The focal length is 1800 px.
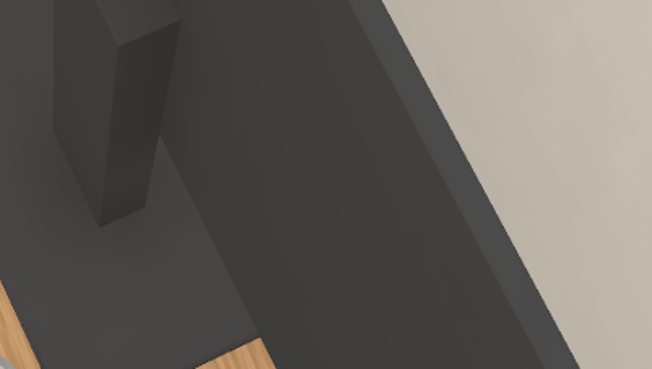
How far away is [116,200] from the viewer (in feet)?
2.804

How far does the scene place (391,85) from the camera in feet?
1.499

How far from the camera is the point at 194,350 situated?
0.883 metres

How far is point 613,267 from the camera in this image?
3.991 feet

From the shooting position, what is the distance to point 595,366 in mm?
1318

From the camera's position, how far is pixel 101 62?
681mm

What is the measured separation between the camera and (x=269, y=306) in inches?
28.40

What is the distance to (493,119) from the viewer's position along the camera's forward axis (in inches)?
52.56
